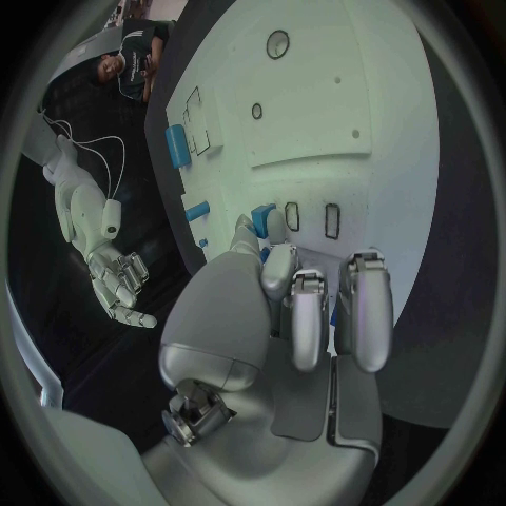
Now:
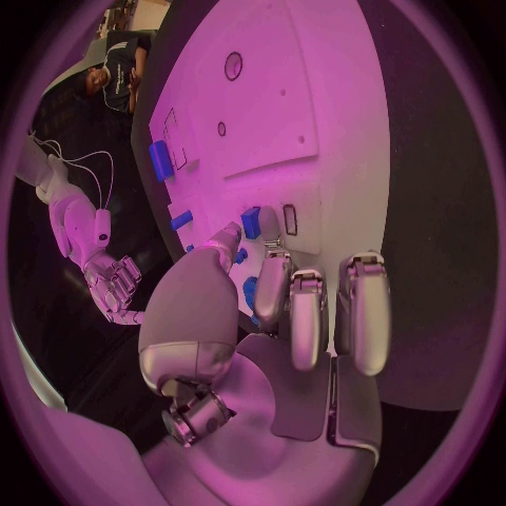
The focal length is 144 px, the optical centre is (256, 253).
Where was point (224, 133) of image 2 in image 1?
[259, 116]
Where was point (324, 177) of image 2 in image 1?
[373, 179]
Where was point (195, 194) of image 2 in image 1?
[215, 184]
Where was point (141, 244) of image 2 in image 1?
[149, 234]
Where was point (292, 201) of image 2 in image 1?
[337, 201]
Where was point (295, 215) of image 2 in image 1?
[339, 217]
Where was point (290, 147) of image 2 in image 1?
[341, 140]
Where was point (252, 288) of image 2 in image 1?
hidden
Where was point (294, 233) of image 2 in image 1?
[334, 236]
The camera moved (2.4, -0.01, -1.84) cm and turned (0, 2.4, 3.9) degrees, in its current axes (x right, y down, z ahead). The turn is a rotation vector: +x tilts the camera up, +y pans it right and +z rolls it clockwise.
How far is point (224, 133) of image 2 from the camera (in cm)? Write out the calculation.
Match in image 1: (259, 116)
Lens distortion: too large to triangulate
Depth by eye ~ 12.2 cm
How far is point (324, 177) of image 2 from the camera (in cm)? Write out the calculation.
Match in image 1: (373, 179)
Lens distortion: too large to triangulate
Depth by eye ~ 9.7 cm
